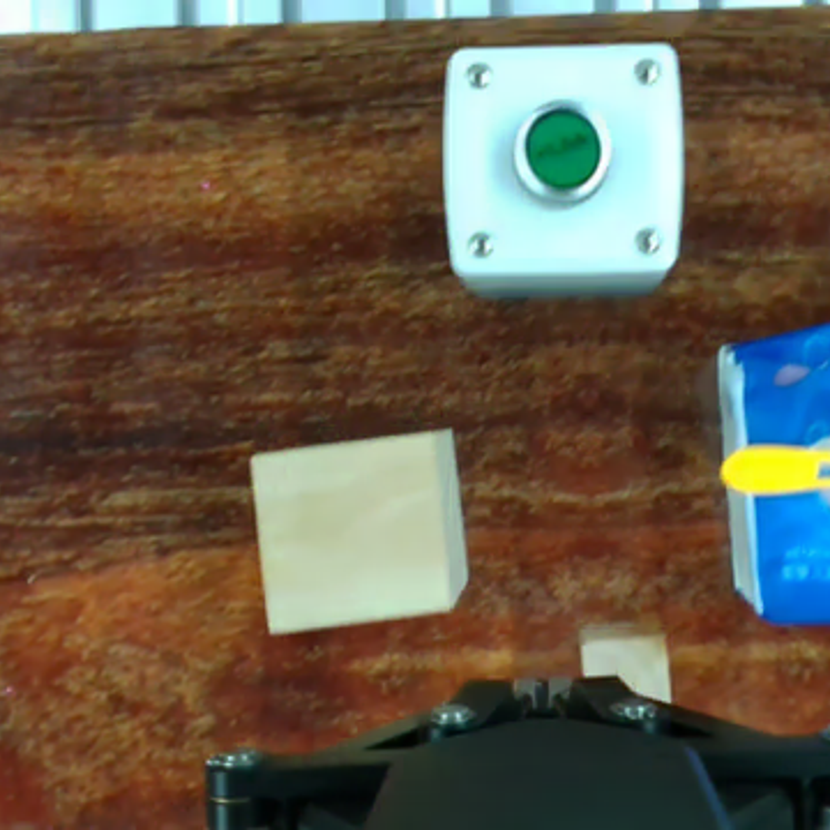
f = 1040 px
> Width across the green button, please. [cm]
About 2.4 cm, judging by the image.
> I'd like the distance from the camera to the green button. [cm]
The camera is 31.9 cm from the green button.
